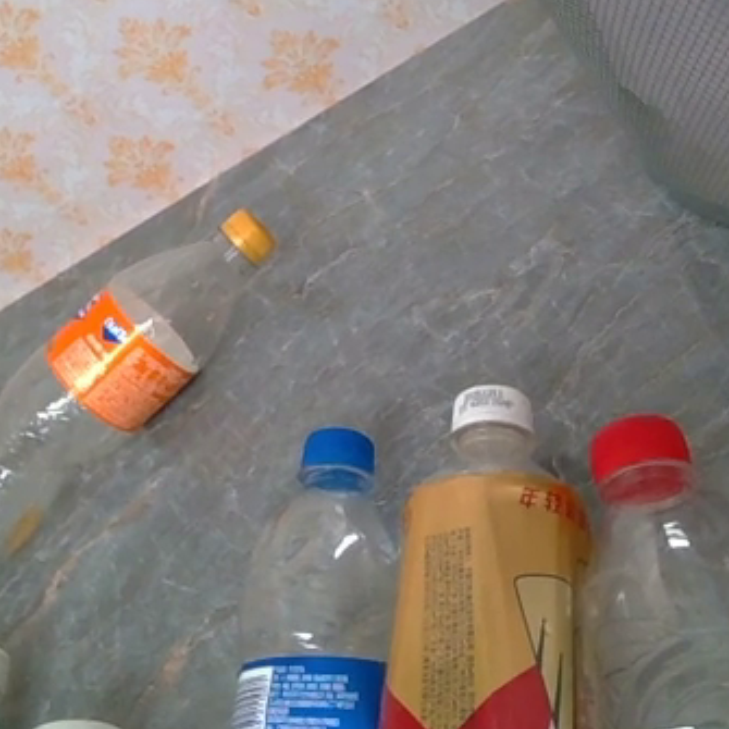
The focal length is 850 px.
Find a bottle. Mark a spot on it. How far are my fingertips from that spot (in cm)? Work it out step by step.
Where the fingertips would meet: at (382, 604), depth: about 9.3 cm
Bottle: at (140, 340), depth: about 44.8 cm
Forward = object depth - fingertip depth = 44.8 - 9.3 = 35.5 cm
Right of the fingertips: about -12.6 cm
Down from the fingertips: about -0.6 cm
Straight-line distance = sqrt(forward^2 + right^2 + down^2) = sqrt(35.5^2 + (-12.6)^2 + (-0.6)^2) = 37.7 cm
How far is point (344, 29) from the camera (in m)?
0.549
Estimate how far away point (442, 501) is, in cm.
27.6
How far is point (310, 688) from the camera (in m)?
0.278
